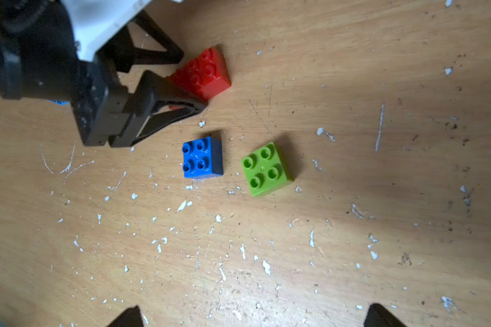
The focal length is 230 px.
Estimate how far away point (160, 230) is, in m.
0.254
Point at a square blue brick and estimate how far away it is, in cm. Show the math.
Position in the image: (201, 158)
Opposite edges: (183, 158), (222, 156)
Apparent span = sqrt((222 - 183)^2 + (158 - 156)^2) = 39 px
Physical span: about 3.6 cm
Distance from the camera = focal length * physical span / apparent span = 230 * 3.6 / 39 = 21.2 cm
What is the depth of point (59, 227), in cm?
33.9
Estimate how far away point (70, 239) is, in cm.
32.5
